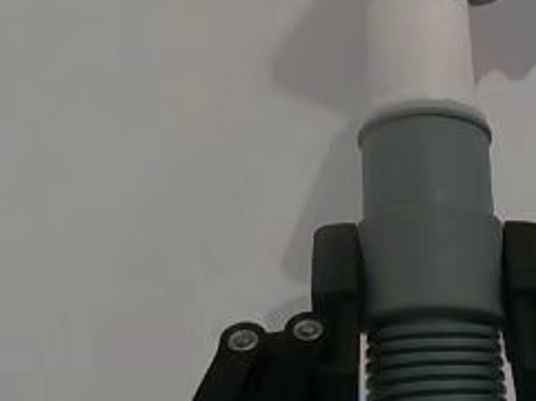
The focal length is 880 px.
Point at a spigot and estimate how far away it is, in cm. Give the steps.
Position in the image: (417, 52)
Endpoints: (368, 52), (471, 50)
Apparent span = √((471 - 368)² + (52 - 50)²) = 103 px
Physical span ≈ 1.9 cm
Distance = focal length · physical span / apparent span = 880 · 1.9 / 103 = 16.2 cm
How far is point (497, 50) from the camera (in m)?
0.26
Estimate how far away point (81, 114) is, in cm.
28.0
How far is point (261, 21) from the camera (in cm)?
29.8
